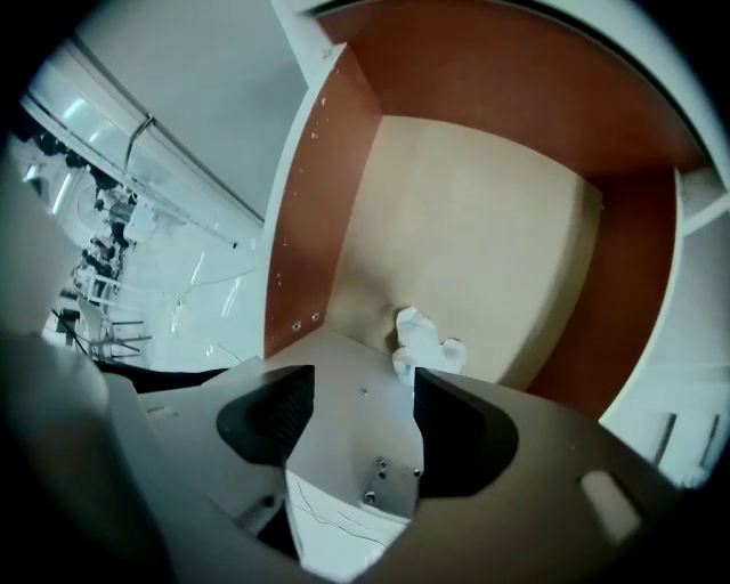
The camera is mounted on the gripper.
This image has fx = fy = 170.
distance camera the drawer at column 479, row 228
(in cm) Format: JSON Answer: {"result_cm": 14.9}
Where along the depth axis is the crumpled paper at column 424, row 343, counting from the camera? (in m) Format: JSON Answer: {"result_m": 0.178}
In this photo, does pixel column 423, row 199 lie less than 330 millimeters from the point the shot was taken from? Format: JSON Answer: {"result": true}
